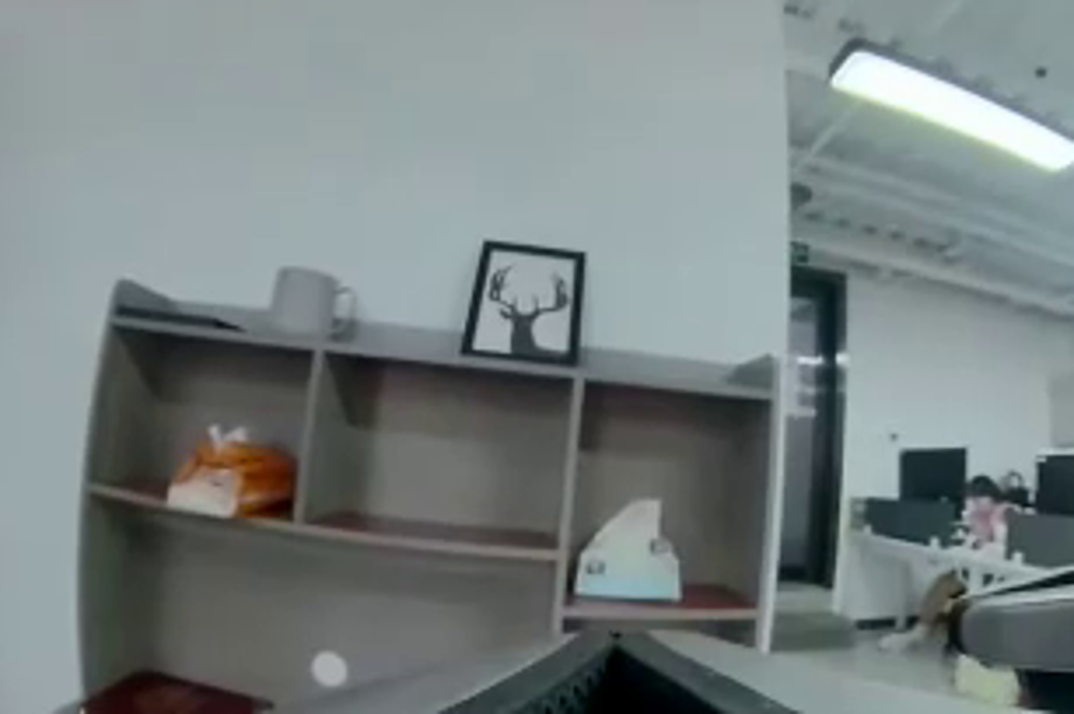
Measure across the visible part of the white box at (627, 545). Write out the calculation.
True size ≈ 12.1 cm
Edges: (627, 505), (627, 600)
Size in pixels = 600 - 505 = 95 px
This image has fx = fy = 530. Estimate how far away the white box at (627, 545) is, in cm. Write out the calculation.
Distance = focal length · true size / size in pixels = 530 · 12.1 / 95 = 67.5 cm
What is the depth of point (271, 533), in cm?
66.0
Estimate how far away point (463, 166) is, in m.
0.775
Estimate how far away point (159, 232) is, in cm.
68.7
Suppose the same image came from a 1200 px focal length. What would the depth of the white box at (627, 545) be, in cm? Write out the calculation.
Distance = focal length · true size / size in pixels = 1200 · 12.1 / 95 = 152.8 cm
